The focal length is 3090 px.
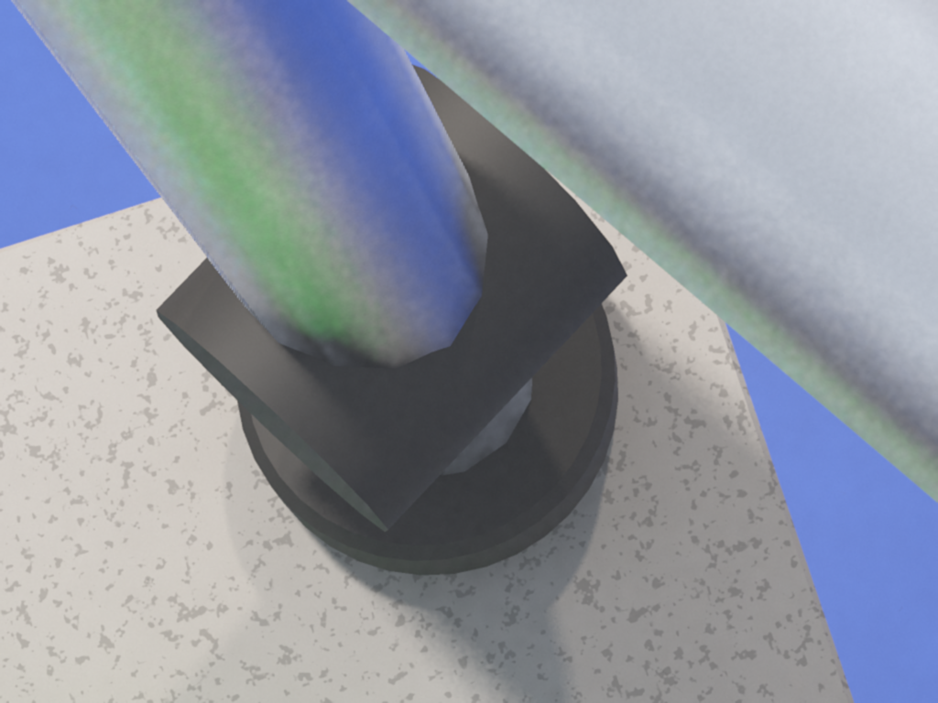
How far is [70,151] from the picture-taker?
6.215 feet

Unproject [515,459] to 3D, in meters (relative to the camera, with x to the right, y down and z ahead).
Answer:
(0.014, 0.033, 0.939)

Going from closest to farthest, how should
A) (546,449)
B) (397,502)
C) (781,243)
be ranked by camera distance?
(781,243) < (397,502) < (546,449)

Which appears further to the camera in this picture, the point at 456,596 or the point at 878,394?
the point at 456,596

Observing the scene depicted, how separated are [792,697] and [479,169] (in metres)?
0.223

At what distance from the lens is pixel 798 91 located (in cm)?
38.8

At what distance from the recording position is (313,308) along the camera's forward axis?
77.5cm

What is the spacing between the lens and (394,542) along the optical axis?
3.073ft

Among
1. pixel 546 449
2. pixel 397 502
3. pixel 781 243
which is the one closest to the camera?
pixel 781 243

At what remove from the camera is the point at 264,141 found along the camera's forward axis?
68.2 cm

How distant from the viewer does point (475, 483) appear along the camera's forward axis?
3.079 ft

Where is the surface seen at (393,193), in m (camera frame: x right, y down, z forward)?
(-0.018, -0.038, 0.741)

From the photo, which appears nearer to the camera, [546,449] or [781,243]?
[781,243]

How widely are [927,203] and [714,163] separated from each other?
0.090ft

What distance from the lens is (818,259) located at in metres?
0.395

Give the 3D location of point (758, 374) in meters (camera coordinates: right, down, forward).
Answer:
(0.171, 0.014, 1.825)

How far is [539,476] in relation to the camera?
93.7cm

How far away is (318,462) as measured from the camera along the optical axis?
0.843 m

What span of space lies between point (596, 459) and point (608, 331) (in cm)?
4.0

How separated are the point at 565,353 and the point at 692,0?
560 millimetres

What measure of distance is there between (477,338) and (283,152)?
149 millimetres

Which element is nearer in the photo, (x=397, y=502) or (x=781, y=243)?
(x=781, y=243)

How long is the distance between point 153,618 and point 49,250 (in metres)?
0.126
